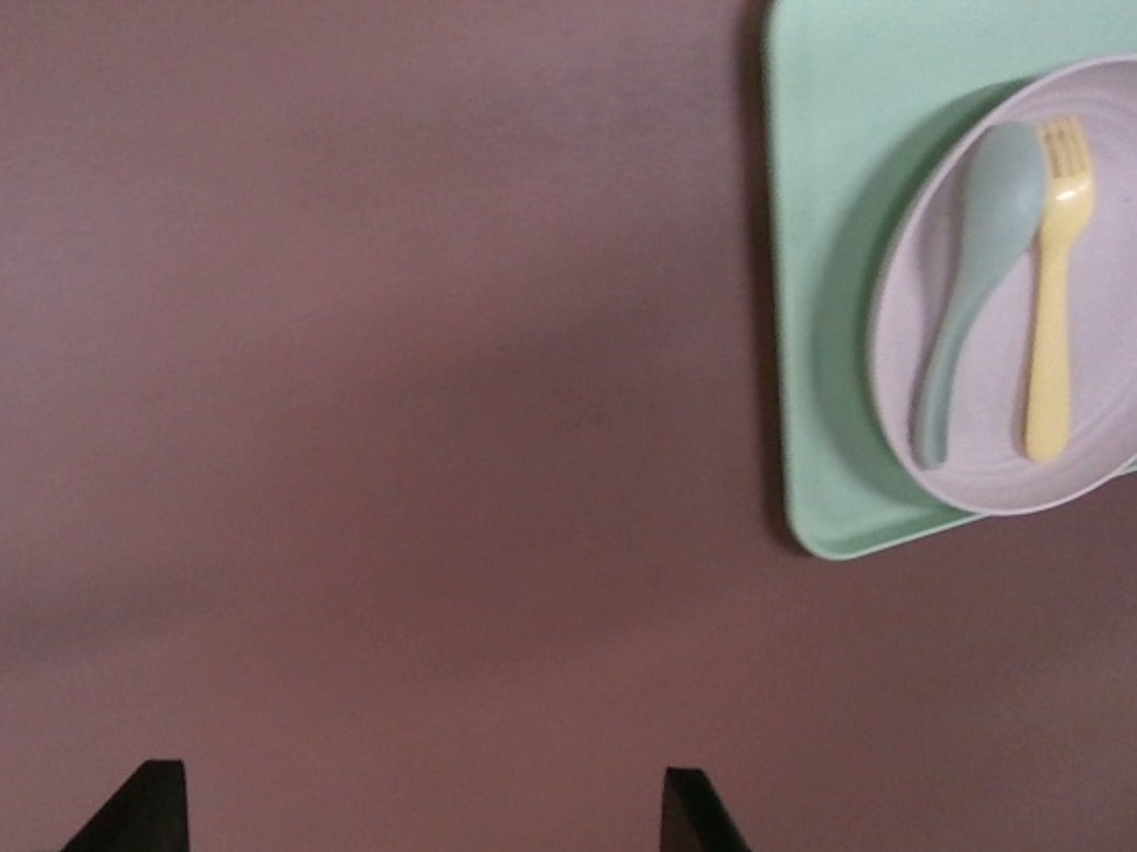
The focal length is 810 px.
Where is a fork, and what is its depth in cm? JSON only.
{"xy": [1069, 207], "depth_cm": 34.6}
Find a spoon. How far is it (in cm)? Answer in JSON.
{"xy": [1004, 188], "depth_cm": 32.9}
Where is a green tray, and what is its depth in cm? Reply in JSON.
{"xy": [875, 82], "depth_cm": 32.5}
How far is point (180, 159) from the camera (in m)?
0.278
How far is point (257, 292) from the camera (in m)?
0.299
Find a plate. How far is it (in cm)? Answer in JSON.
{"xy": [986, 478], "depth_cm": 39.8}
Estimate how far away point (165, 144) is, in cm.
27.6
